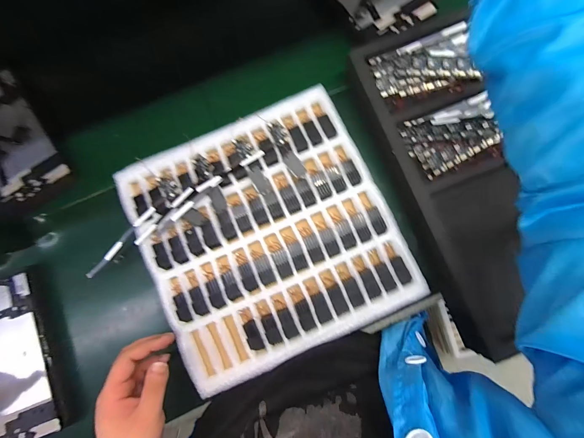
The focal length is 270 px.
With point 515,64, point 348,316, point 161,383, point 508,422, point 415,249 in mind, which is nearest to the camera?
point 508,422

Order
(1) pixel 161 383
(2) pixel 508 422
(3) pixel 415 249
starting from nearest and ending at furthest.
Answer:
1. (2) pixel 508 422
2. (1) pixel 161 383
3. (3) pixel 415 249

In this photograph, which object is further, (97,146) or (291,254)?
(97,146)

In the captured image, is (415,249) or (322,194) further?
(415,249)

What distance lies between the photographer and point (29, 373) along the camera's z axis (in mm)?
418

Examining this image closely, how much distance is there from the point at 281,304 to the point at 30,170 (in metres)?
0.460

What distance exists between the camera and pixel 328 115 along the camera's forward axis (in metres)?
0.404

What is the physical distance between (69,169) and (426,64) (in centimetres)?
60.0

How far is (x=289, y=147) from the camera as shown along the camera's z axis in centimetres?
39.6

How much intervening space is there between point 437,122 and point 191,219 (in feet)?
1.283

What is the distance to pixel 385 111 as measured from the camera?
40.7 centimetres

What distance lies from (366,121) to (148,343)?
1.456 feet

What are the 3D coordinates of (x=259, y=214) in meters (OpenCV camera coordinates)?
(-0.046, -0.007, 0.387)

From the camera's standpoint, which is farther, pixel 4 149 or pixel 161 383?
pixel 4 149

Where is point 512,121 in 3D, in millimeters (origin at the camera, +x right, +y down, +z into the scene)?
(201, -89, 246)

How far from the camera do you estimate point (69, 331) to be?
0.434 m

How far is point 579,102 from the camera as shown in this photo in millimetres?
198

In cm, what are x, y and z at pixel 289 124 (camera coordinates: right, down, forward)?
(-0.4, -14.9, 42.3)

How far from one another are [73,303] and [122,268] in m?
0.083

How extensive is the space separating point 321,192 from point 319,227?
0.051 metres

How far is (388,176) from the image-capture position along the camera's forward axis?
44.0 cm

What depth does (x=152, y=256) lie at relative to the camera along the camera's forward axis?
14.99 inches

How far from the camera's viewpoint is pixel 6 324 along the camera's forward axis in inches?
15.73
